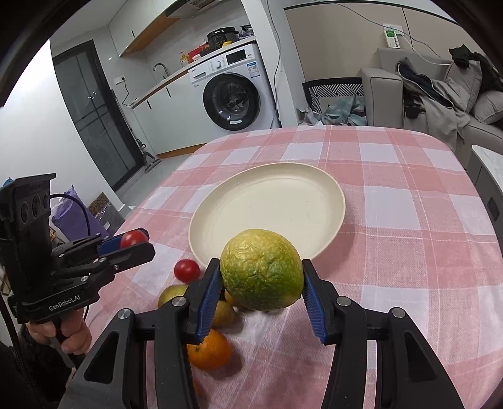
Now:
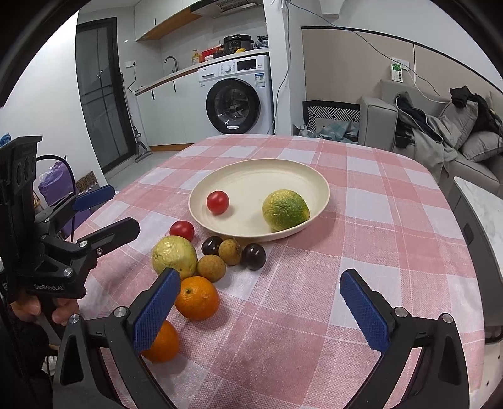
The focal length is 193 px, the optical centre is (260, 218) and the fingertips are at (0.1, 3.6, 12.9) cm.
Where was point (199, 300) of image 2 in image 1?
[208, 356]
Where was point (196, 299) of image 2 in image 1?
[205, 356]
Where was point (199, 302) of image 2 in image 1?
[208, 358]
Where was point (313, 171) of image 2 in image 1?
[322, 173]
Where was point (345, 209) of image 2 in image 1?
[365, 216]
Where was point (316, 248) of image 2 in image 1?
[334, 277]
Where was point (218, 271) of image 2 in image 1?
[226, 319]
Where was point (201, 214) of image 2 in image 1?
[206, 243]
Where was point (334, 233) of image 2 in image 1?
[354, 253]
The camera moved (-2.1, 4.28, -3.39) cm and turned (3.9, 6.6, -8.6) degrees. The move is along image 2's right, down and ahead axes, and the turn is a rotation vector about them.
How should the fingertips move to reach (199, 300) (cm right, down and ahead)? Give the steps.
Match in image 1: (208, 356)
Lens distortion: too large to triangulate
Depth by eye ≈ 13.8 cm
Right of the camera ≈ -4.9 cm
Down from the camera ≈ 6.5 cm
Offset = (right, down, depth) - fingertips = (-4.9, 6.5, 13.8) - (0.1, 3.6, 12.9) = (-5.0, 2.9, 0.9) cm
Between the fingers? no
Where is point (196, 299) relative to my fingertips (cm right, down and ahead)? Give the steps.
Match in image 1: (205, 356)
Lens distortion: too large to triangulate
Depth by eye ≈ 13.8 cm
Right of the camera ≈ -5.2 cm
Down from the camera ≈ 6.5 cm
Offset = (right, down, depth) - fingertips = (-5.2, 6.5, 13.8) - (0.1, 3.6, 12.9) = (-5.3, 2.9, 0.9) cm
Between the fingers? no
